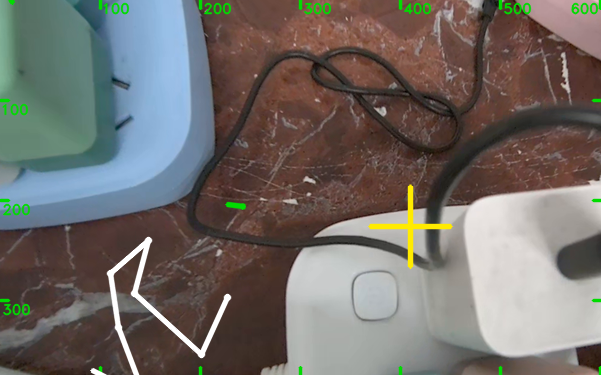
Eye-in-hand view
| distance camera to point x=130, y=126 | 15.4 centimetres |
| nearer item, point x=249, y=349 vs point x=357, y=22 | point x=249, y=349 |
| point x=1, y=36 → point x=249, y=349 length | 11.1 centimetres |
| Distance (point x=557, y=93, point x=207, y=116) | 15.4 centimetres |
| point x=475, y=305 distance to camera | 7.5 centimetres |
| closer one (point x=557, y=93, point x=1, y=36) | point x=1, y=36 |
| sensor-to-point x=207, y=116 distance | 17.1 centimetres |
